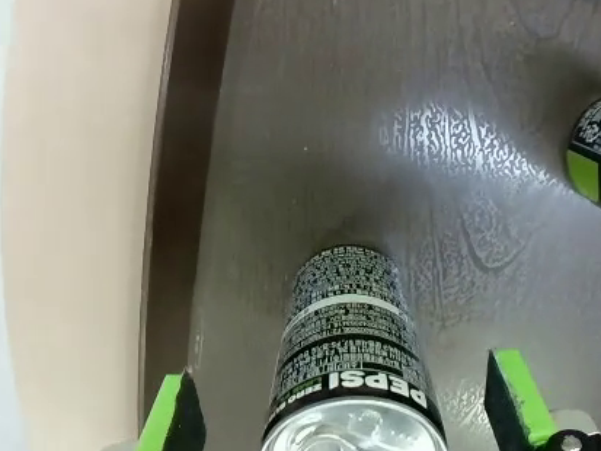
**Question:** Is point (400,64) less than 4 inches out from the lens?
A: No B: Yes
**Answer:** A

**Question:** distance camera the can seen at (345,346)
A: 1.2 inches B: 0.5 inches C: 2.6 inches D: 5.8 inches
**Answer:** D

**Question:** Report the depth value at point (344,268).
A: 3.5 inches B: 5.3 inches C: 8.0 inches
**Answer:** C

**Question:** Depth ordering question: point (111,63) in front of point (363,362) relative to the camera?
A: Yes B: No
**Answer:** B

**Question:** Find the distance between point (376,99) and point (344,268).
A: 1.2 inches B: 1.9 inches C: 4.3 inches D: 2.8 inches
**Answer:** D

